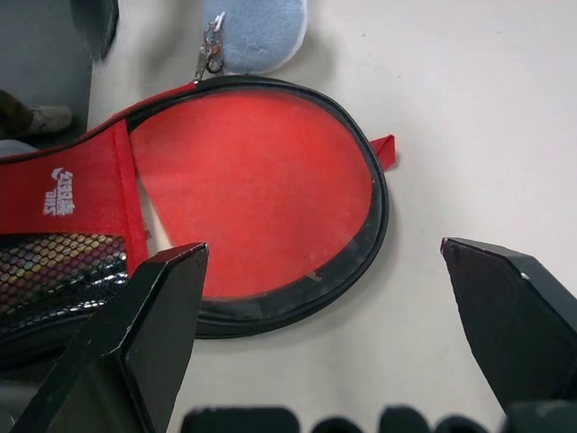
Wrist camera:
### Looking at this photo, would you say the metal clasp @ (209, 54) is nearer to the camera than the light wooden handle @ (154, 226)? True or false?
false

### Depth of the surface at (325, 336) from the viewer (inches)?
approx. 7.9 inches

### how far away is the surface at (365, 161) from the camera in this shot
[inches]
approx. 9.4 inches

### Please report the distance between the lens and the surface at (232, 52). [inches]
approx. 10.2 inches

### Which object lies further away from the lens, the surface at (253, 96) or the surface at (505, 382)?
the surface at (253, 96)

